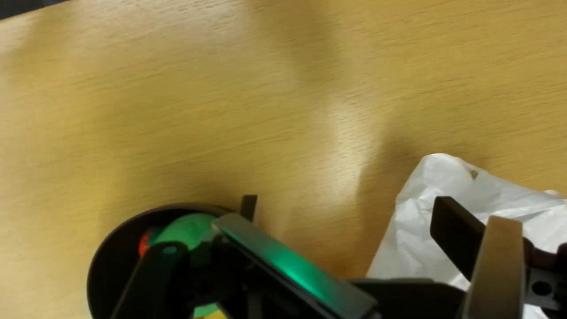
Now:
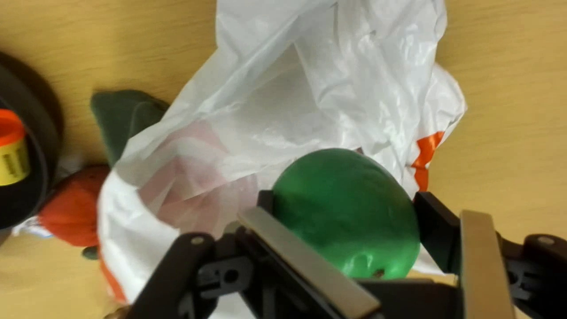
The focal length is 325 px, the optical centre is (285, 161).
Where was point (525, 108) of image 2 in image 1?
out of view
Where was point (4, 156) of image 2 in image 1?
out of view
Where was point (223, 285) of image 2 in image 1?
on the gripper
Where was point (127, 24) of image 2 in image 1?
[298, 222]
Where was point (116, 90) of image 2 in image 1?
hidden
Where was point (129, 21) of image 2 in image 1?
[299, 220]
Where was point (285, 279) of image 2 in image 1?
on the gripper
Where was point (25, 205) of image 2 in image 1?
out of view
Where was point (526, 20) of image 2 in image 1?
out of view
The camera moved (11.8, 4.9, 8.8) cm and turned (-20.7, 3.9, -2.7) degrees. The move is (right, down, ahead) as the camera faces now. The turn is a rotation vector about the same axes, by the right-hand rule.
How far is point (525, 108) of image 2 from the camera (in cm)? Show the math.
Same point in image 1: out of view, so can't triangulate
Depth ~ 32.3 cm
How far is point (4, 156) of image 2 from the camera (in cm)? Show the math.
Same point in image 1: out of view, so can't triangulate
Depth ~ 28.3 cm
